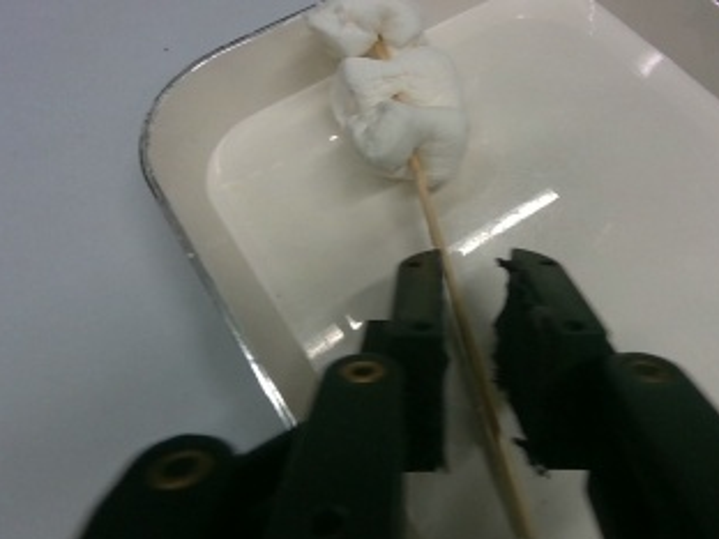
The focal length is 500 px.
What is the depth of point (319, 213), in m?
0.128
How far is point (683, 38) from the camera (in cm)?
14.3
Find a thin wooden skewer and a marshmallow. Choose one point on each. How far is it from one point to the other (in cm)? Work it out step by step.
Thin wooden skewer: pixel (485, 406), depth ≈ 10.5 cm
Marshmallow: pixel (351, 31), depth ≈ 12.6 cm
Offset across the image ≈ 9.5 cm
Depth offset = 12.6 − 10.5 = 2.1 cm
Total distance = √(offset across the image² + depth offset²) = √(9.5² + 2.1²) = 9.7 cm
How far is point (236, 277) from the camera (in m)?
0.110
